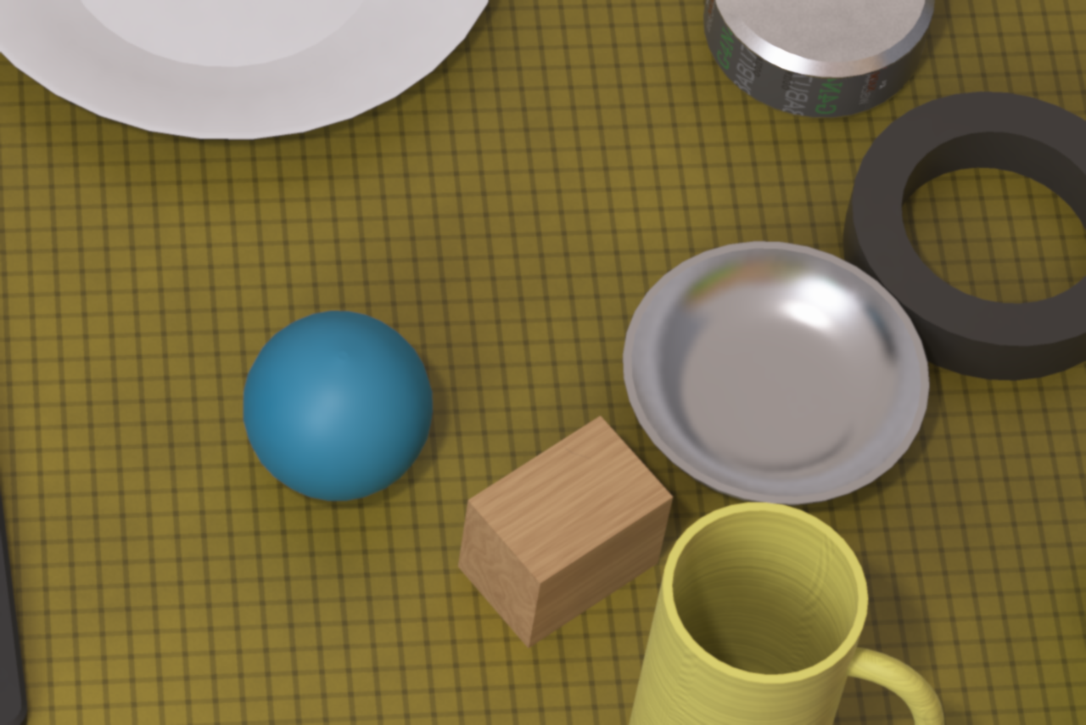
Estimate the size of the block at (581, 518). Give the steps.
True span ≈ 7.5 cm
Opposite edges: (476, 588), (651, 473)
Apparent span = √((651 - 476)² + (588 - 473)²) = 209 px
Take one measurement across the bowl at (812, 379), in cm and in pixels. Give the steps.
True span ≈ 11.0 cm
Opposite edges: (625, 348), (927, 398)
Apparent span = √((927 - 625)² + (398 - 348)²) = 306 px
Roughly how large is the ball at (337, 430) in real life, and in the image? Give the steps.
True span ≈ 6.6 cm
Opposite edges: (337, 311), (337, 500)
Apparent span = 500 - 311 = 189 px
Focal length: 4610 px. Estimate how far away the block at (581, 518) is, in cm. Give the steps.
Distance = focal length · true span / apparent span = 4610 · 7.5 / 209 = 165.4 cm
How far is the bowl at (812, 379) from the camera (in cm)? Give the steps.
Distance = focal length · true span / apparent span = 4610 · 11.0 / 306 = 165.7 cm
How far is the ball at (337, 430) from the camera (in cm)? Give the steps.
Distance = focal length · true span / apparent span = 4610 · 6.6 / 189 = 161.0 cm
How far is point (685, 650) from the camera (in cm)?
149.1
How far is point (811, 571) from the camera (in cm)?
153.7
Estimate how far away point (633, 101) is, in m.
1.740
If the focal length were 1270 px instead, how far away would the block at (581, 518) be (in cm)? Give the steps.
Distance = focal length · true span / apparent span = 1270 · 7.5 / 209 = 45.6 cm
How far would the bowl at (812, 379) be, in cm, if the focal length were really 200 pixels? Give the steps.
Distance = focal length · true span / apparent span = 200 · 11.0 / 306 = 7.2 cm
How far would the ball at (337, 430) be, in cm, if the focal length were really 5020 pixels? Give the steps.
Distance = focal length · true span / apparent span = 5020 · 6.6 / 189 = 175.3 cm
